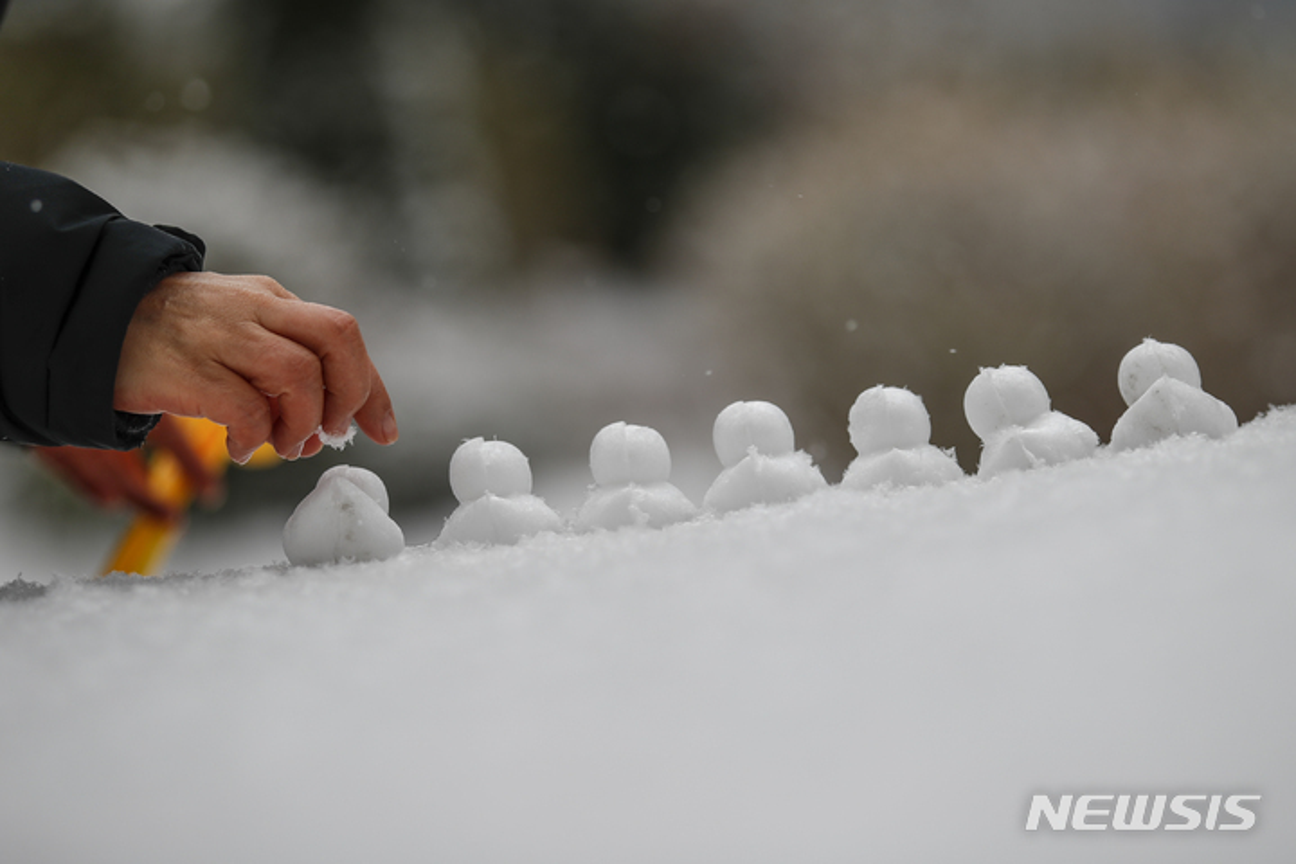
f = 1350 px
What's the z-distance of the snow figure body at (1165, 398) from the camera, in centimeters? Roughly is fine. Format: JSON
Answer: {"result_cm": 60}
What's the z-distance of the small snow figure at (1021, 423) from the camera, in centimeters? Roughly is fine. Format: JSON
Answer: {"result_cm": 62}
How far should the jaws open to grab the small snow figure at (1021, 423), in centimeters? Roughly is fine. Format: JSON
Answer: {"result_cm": 5}
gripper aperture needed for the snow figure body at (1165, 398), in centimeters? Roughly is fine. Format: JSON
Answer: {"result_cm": 6}
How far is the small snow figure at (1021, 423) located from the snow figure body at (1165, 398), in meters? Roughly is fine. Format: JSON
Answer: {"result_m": 0.06}
